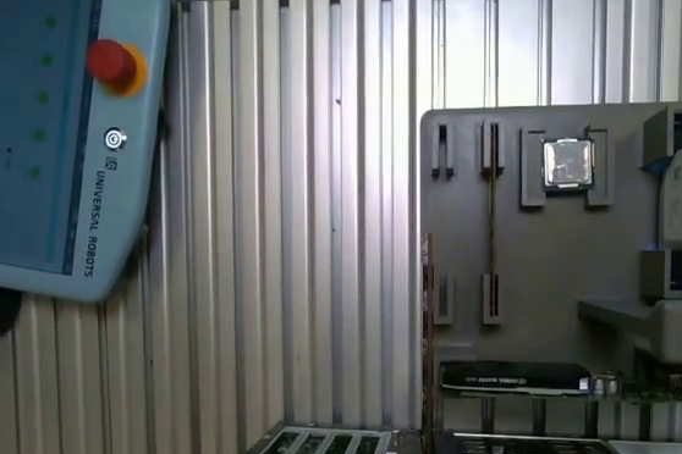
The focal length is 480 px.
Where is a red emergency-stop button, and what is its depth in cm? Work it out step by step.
Position in the image: (113, 66)
Edges: (100, 82), (123, 46)
Size in pixels = sqrt((123 - 100)**2 + (82 - 46)**2) = 43 px
Real size ~ 2.9 cm
Distance = focal length * real size / size in pixels = 480 * 2.9 / 43 = 32.4 cm
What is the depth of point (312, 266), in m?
0.379
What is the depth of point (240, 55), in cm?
37.5
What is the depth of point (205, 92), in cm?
37.8
